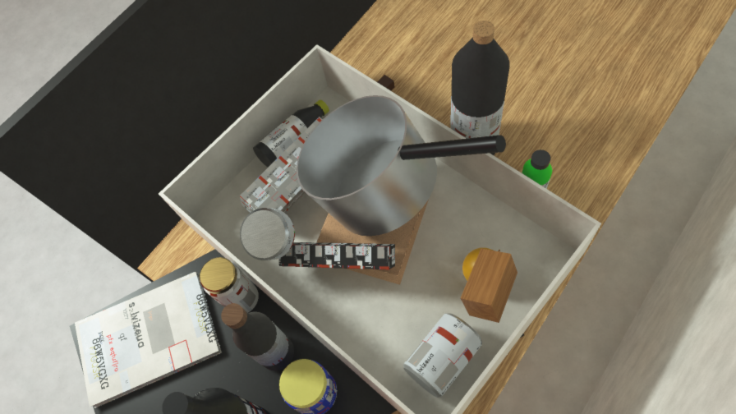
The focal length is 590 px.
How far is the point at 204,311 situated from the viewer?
1.009m

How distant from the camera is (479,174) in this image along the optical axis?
1.035m

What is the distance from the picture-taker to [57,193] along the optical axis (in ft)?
3.537

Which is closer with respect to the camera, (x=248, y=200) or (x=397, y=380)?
(x=397, y=380)

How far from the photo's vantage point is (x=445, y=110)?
115.4 centimetres

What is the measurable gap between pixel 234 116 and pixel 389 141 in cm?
51.5

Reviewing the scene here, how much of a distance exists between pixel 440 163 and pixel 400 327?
1.043 ft

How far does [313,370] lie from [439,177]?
1.393ft

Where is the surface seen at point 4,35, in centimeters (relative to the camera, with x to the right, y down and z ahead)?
(-145.3, -68.5, 235.0)

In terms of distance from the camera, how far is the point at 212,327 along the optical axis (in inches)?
39.64

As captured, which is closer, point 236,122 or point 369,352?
point 369,352

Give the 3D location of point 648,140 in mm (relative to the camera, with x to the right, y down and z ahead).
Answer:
(513, -121, 1075)

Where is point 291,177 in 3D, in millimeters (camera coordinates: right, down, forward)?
(-135, -51, 1036)

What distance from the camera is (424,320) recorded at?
3.192 ft

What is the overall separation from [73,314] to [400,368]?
126.6 cm

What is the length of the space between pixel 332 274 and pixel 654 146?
1263 millimetres

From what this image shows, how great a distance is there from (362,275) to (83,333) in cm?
49.3

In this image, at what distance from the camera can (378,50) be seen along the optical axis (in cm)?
124.0

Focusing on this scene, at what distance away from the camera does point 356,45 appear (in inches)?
49.31

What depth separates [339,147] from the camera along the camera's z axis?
3.363 feet
